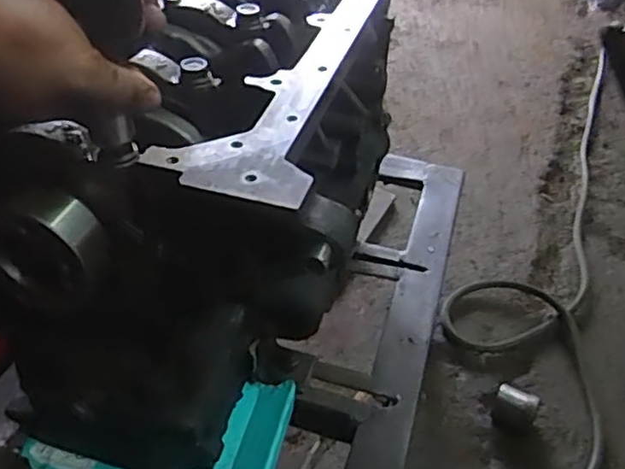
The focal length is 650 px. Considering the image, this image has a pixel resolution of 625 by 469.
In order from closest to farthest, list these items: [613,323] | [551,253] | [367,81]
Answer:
1. [367,81]
2. [613,323]
3. [551,253]

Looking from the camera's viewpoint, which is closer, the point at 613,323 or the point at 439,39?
the point at 613,323

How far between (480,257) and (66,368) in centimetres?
93.8

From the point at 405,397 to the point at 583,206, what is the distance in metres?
0.94

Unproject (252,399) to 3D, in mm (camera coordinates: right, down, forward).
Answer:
(-56, 154, 607)

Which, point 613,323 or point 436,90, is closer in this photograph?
point 613,323

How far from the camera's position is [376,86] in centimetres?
73.6

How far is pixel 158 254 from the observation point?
37.3cm

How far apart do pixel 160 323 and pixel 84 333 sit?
5.6cm

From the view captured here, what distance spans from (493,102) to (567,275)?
672 millimetres

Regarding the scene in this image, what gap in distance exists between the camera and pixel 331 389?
62.9cm

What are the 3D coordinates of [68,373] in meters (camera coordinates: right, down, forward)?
(-0.173, 0.099, 0.462)

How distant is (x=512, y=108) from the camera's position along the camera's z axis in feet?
5.62

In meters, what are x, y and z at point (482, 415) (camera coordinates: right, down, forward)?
(0.256, 0.272, 0.975)

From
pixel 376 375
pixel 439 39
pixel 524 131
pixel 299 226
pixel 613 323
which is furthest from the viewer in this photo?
pixel 439 39

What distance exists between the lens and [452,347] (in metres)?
1.07

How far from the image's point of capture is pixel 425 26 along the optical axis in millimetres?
2021

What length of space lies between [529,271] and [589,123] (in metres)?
0.62

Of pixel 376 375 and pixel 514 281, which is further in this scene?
pixel 514 281

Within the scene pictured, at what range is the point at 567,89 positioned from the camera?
1.80 meters

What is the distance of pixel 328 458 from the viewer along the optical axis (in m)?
0.92

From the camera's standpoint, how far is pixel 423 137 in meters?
1.59

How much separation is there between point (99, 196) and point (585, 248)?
1.17 meters
